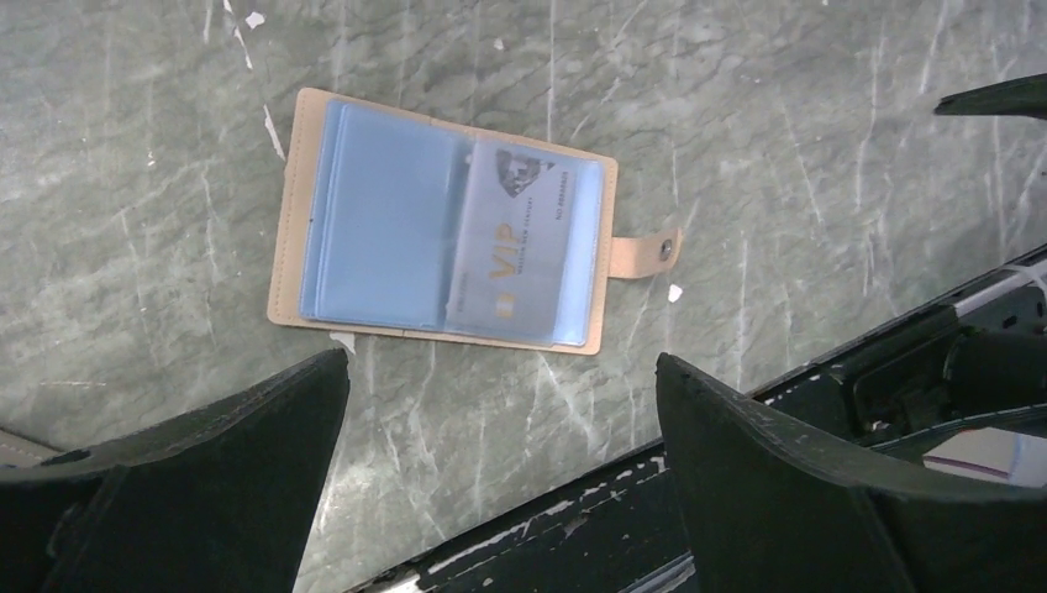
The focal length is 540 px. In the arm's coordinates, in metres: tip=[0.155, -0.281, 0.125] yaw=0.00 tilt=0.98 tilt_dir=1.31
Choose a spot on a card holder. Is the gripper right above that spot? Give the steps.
Card holder: pixel (445, 241)
Going straight down, the gripper lands at: (423, 345)
Offset right in the image ≈ 0.008 m
Offset up in the image ≈ 0.049 m
Image right, in the arm's axes = (cos(yaw), sin(yaw)) = (cos(0.00), sin(0.00)) = (1.000, 0.000)
Image up, in the arm's axes = (-sin(yaw), cos(yaw)) = (0.000, 1.000)
Move = offset right × image right + offset up × image up = 0.008 × (1.000, 0.000) + 0.049 × (0.000, 1.000) = (0.008, 0.049) m
Target = tip + move = (0.155, -0.281) + (0.008, 0.049) = (0.163, -0.232) m
Distance to move = √(0.008² + 0.049²) = 0.050 m
Lined up (within 0.02 m)? 0.050 ≥ 0.02, so no
